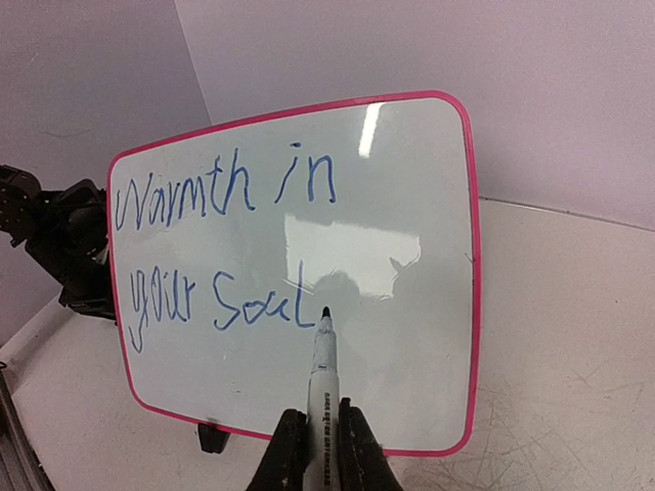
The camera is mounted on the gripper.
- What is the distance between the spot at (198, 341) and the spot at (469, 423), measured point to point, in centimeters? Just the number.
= 24.1
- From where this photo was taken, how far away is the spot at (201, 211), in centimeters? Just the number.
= 28.4
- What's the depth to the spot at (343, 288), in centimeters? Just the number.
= 25.4
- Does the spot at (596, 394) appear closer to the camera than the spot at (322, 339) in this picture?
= Nope.
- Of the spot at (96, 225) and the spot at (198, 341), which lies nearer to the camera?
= spot at (198, 341)
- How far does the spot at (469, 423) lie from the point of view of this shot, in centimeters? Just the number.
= 23.2
